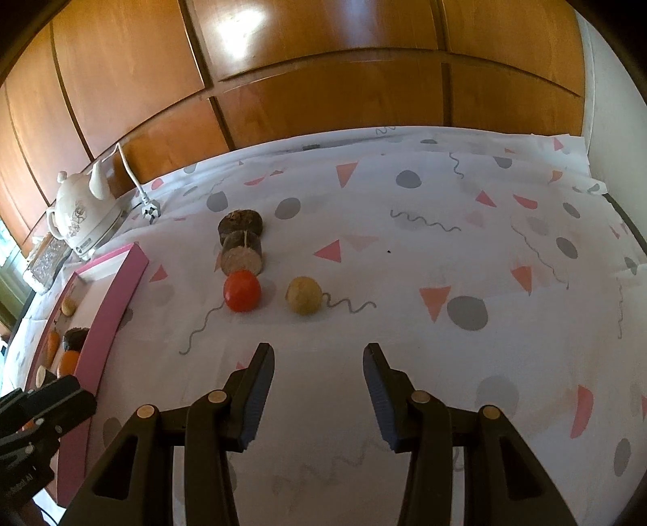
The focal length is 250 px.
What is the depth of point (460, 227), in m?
0.20
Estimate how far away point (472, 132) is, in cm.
30.1
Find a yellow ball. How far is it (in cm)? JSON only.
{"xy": [304, 293], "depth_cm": 15.7}
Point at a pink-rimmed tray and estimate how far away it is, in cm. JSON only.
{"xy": [108, 272], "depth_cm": 25.5}
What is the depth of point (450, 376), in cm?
11.9
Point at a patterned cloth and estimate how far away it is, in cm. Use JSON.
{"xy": [479, 254], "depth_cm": 17.1}
